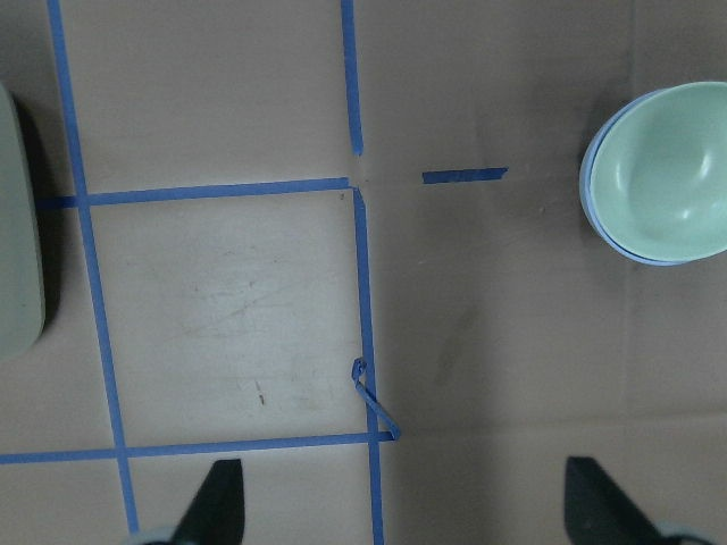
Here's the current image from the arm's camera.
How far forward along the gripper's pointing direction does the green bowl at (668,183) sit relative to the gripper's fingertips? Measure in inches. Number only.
11.6

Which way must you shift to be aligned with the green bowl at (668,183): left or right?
right

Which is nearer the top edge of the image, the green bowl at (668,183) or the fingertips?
the green bowl at (668,183)

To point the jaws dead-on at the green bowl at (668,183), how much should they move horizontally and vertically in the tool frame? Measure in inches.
right 9.5, up 4.1

